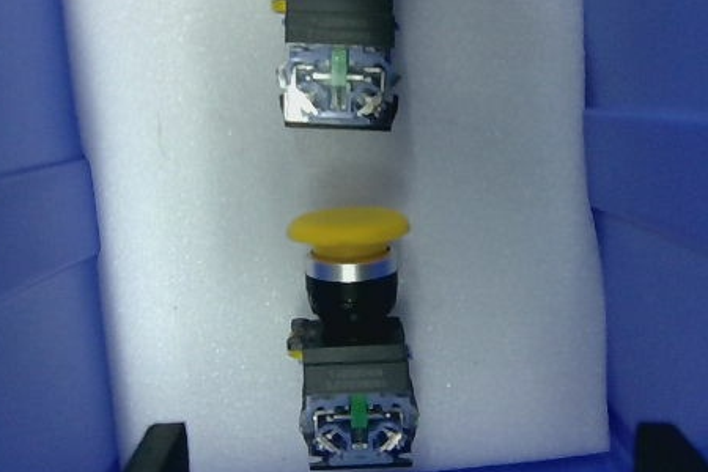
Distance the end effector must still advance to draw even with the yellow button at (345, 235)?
Around 65 millimetres to go.
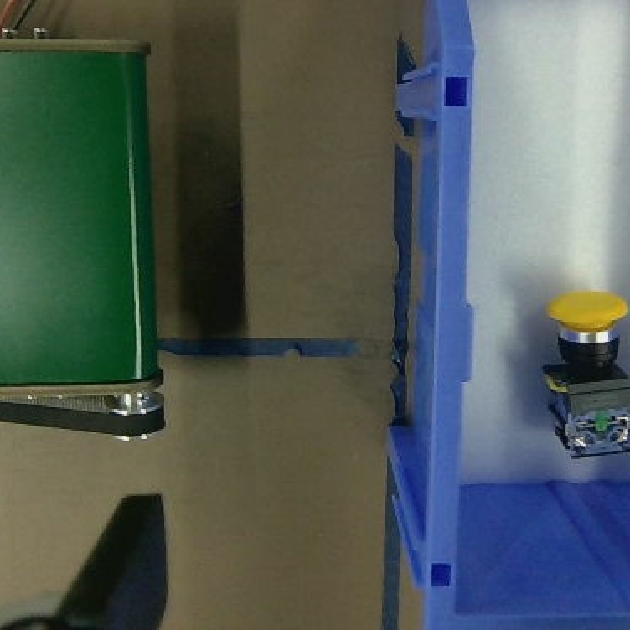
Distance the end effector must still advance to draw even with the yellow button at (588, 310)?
Around 226 millimetres to go.
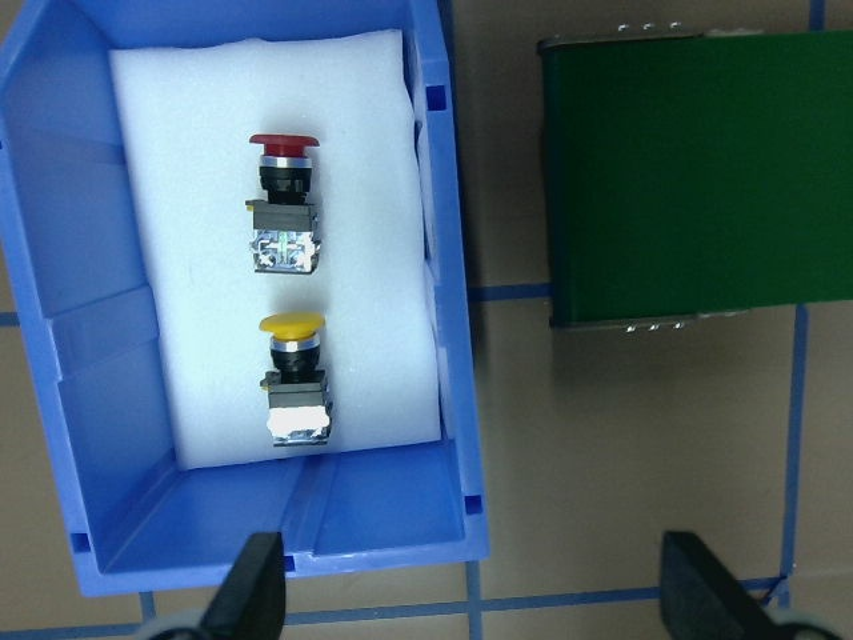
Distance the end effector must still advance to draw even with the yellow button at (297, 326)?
Around 204 millimetres to go.
